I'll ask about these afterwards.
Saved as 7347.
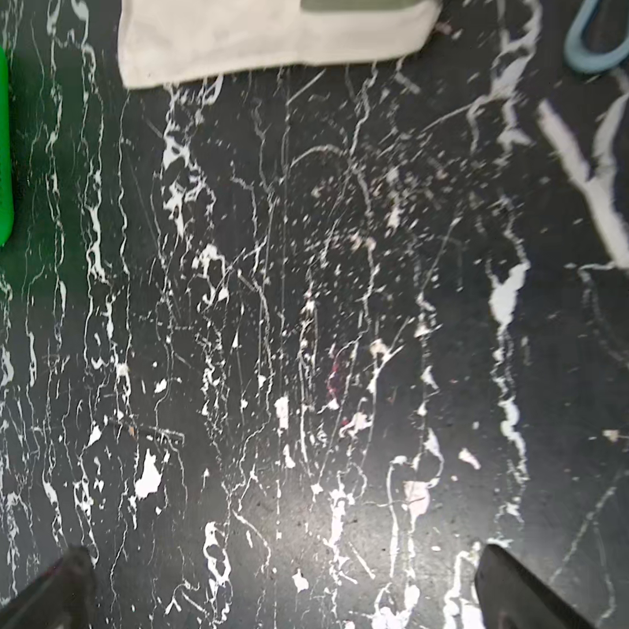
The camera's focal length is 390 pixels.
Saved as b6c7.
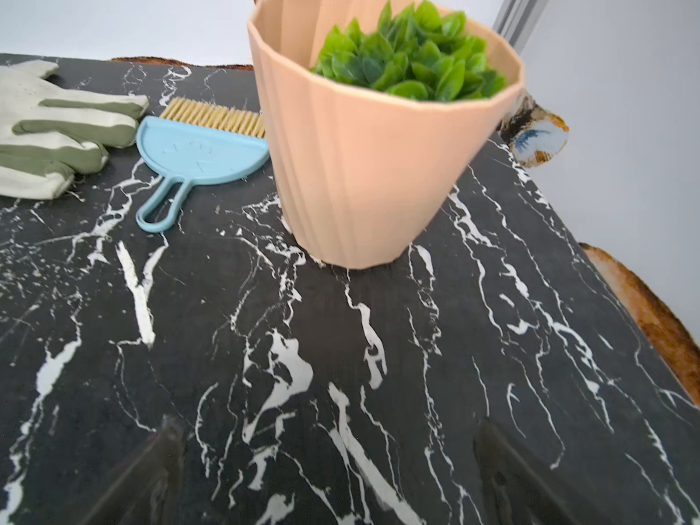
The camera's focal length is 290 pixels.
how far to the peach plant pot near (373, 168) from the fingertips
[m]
Approx. 0.100 metres
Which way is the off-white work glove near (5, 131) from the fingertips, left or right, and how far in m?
Left 0.276 metres
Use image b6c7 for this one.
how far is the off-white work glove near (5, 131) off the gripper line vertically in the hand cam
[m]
Up 0.073 metres
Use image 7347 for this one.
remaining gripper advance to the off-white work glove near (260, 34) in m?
Approx. 0.242 metres
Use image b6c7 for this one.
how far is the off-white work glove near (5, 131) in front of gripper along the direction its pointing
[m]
Approx. 0.203 metres
